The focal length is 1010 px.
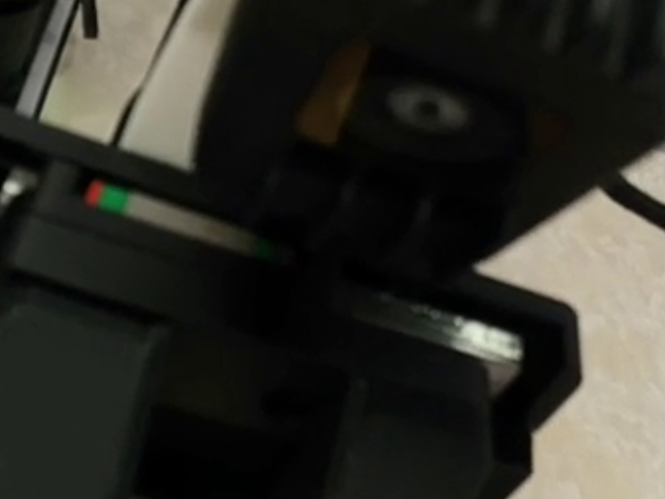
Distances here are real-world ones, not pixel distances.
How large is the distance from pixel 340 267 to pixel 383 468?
3.1 centimetres

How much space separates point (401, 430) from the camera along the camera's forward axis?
0.413 feet

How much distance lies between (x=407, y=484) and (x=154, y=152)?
57 millimetres

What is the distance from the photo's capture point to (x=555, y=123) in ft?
0.255

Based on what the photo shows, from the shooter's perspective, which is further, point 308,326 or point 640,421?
point 640,421

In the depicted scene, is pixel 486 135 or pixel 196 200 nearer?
pixel 486 135

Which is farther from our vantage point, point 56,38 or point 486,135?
point 56,38

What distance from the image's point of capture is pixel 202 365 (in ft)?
0.425

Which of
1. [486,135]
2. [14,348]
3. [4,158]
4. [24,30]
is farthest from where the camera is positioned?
[24,30]

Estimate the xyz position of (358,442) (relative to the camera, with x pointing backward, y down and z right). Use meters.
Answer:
(-0.124, 0.024, 0.003)

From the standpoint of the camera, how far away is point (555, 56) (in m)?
0.068

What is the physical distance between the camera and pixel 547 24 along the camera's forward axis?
0.218ft

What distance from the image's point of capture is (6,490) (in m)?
0.110

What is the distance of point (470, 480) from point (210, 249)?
0.046 metres

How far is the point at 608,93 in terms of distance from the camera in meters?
0.071

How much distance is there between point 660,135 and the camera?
2.94 inches

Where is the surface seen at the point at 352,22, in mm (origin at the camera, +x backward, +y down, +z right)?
(-71, -16, 1)

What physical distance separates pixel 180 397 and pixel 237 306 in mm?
16

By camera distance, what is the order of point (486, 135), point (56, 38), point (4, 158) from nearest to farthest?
1. point (486, 135)
2. point (4, 158)
3. point (56, 38)

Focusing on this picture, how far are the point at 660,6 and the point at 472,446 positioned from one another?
75mm

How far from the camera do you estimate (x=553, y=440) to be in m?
0.529

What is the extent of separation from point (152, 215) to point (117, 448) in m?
0.034

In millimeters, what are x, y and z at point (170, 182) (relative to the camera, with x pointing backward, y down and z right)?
(-138, -9, -22)
